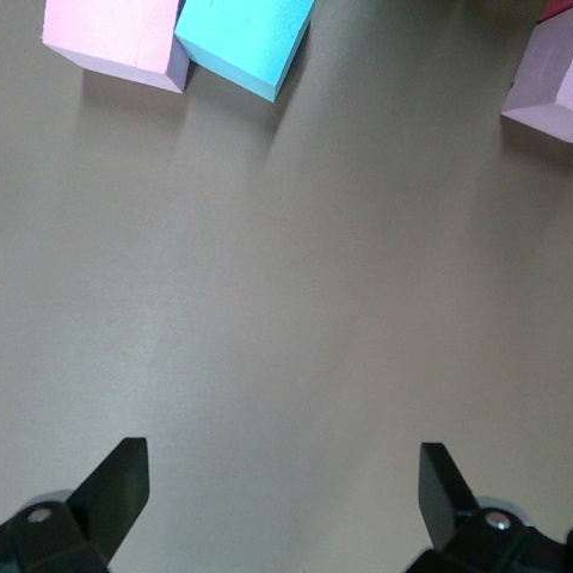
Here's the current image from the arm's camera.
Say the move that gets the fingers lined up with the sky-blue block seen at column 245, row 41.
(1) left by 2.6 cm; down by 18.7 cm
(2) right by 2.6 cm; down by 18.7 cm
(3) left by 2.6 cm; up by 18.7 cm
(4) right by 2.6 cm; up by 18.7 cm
3
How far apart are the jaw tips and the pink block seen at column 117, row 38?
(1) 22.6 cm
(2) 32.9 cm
1
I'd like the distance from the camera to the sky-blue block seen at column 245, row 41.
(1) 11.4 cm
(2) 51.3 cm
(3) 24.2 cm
3
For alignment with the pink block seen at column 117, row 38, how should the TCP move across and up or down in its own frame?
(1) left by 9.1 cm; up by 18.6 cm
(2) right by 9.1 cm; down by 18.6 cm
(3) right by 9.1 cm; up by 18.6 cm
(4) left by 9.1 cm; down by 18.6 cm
1
